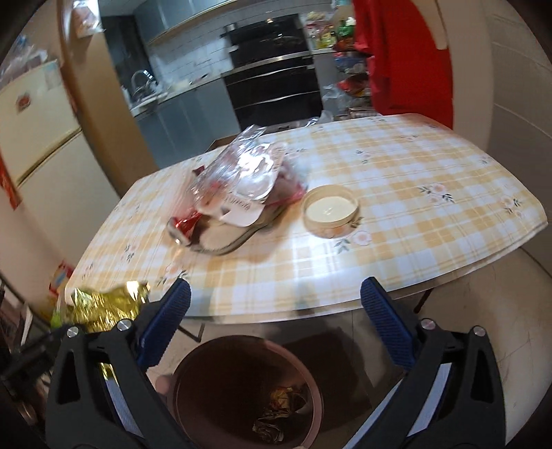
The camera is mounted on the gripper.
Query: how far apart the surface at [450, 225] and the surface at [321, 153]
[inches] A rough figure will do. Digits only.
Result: 13
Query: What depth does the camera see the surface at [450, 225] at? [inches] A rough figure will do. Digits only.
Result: 9
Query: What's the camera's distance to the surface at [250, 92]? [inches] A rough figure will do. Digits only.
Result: 71
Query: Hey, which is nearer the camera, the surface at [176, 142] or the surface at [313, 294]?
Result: surface at [313, 294]
